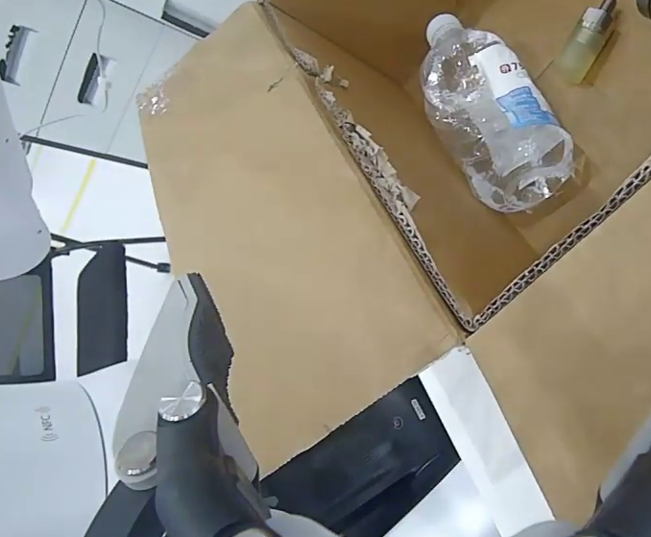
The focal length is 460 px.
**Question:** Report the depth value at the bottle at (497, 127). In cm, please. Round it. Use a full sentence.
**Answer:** The bottle at (497, 127) has a depth from the camera of 31 cm.

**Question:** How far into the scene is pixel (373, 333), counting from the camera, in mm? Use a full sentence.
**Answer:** Pixel (373, 333) sits 212 mm from the camera.

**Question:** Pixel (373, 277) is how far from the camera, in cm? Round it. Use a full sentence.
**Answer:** Relative to the camera, pixel (373, 277) sits at a depth of 22 cm.

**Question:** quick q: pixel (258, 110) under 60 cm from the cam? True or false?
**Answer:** true

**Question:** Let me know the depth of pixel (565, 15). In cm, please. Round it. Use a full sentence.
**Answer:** The camera sees pixel (565, 15) at a depth of 32 cm.

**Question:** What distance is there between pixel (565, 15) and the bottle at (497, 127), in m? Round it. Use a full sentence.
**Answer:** distance from pixel (565, 15) to the bottle at (497, 127) is roughly 0.11 m

